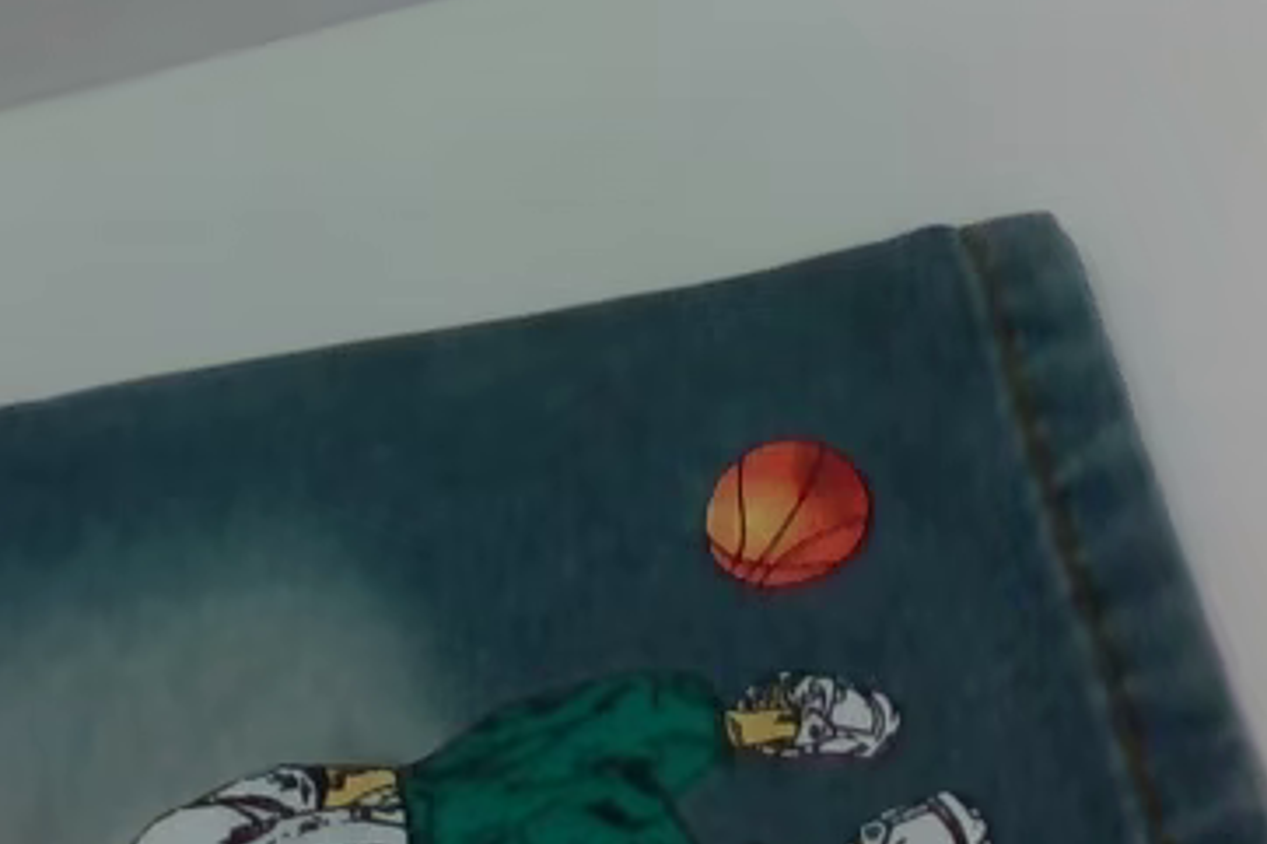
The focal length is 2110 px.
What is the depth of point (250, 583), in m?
0.35
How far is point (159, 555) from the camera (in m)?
0.37
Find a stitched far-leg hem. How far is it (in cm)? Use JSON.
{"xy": [1118, 572], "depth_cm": 29.2}
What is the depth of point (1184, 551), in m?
0.29
